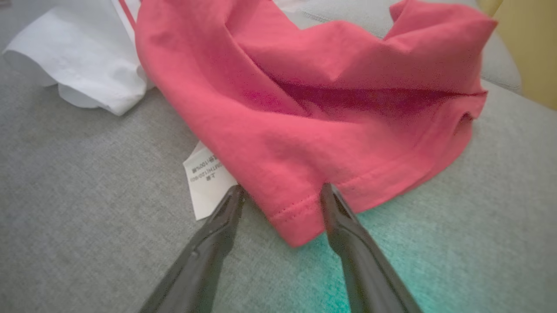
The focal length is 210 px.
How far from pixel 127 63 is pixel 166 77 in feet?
0.174

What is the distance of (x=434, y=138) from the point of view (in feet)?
0.411

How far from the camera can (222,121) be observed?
0.343ft

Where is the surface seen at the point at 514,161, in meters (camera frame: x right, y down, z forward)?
(0.168, -0.009, 0.146)

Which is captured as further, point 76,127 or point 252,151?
point 76,127

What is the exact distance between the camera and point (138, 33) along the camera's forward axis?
0.125 metres

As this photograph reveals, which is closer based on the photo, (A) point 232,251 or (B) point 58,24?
(A) point 232,251

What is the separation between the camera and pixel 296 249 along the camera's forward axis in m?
0.098

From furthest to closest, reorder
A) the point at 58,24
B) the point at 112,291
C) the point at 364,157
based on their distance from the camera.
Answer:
1. the point at 58,24
2. the point at 364,157
3. the point at 112,291

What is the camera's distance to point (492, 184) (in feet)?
0.422

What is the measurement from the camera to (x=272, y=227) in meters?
0.103

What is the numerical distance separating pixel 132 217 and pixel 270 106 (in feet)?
0.309

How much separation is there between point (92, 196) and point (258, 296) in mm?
98

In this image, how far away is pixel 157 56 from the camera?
0.121 meters

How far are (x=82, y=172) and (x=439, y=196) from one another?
19.9 cm

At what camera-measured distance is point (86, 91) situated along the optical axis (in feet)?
0.420

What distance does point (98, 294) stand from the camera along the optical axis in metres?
0.086

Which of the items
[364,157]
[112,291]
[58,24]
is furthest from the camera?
[58,24]

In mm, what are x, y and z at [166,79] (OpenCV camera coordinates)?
(-61, -51, 116)

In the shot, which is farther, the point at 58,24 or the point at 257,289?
the point at 58,24

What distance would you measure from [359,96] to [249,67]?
71 mm

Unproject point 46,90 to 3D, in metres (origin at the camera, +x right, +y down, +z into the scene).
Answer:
(-0.174, -0.063, 0.151)
